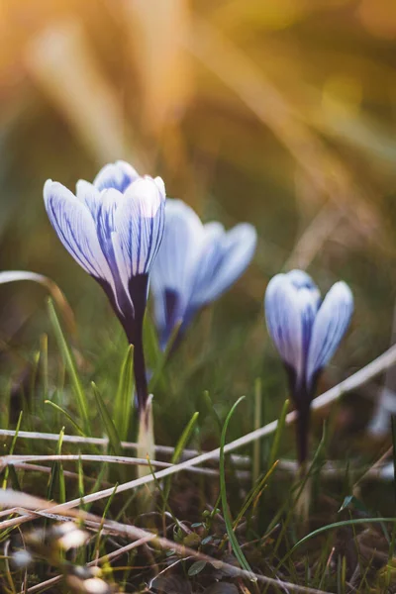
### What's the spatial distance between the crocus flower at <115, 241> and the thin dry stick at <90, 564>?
Roughly 3.8 inches.

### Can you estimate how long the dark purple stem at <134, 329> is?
Roughly 1.7 inches.

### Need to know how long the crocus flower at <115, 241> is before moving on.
Roughly 2.9 inches.

